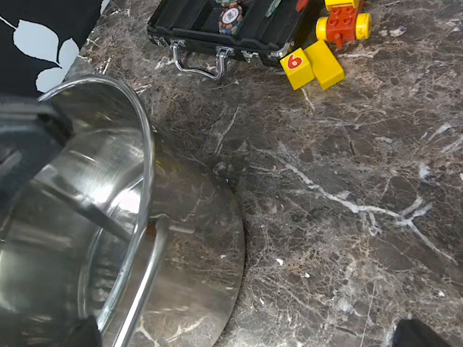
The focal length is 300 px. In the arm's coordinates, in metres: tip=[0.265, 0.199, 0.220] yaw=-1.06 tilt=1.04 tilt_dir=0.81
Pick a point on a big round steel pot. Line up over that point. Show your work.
Big round steel pot: pixel (70, 258)
Where the gripper would land: (352, 337)
Gap right in the image ≈ -0.313 m
Gap up in the image ≈ 0.077 m
Image right, in the arm's axes = (cos(yaw), sin(yaw)) = (cos(-1.06), sin(-1.06)) = (0.489, -0.872)
Image up, in the arm's axes = (-sin(yaw), cos(yaw)) = (0.872, 0.489)
Move = gap right × image right + gap up × image up = -0.313 × (0.489, -0.872) + 0.077 × (0.872, 0.489) = (-0.086, 0.311) m
New position = tip + move = (0.265, 0.199) + (-0.086, 0.311) = (0.179, 0.510) m
Distance to move = √((-0.086)² + 0.311²) = 0.323 m
Lined up before the move (within 0.02 m)? 0.323 ≥ 0.02, so no
